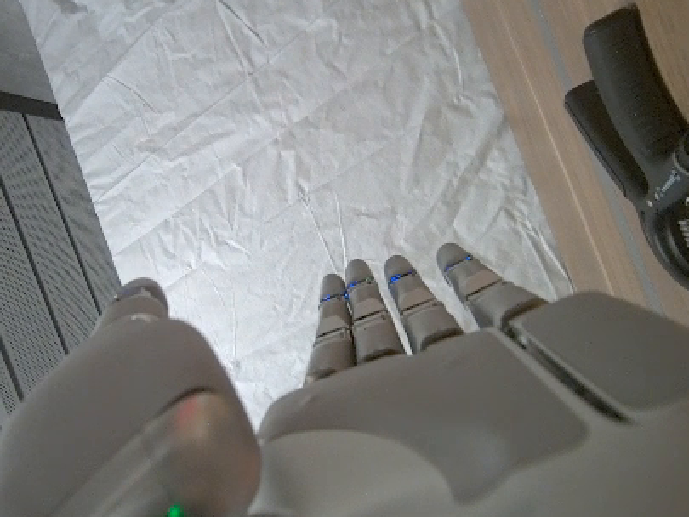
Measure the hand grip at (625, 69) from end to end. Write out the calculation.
Real size ≈ 7.6 cm
Edge pixels: (604, 19), (663, 155)
Apparent size = √((663 − 604)² + (155 − 19)²) = 148 px
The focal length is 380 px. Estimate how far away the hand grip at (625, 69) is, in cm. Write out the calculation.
Distance from the camera = focal length × real size / apparent size = 380 × 7.6 / 148 = 19.5 cm
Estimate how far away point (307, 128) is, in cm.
68.0
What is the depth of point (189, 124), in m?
0.77
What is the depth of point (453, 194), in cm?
60.9
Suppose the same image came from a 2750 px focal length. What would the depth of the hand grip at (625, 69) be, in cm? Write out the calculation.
Distance from the camera = focal length × real size / apparent size = 2750 × 7.6 / 148 = 141.2 cm
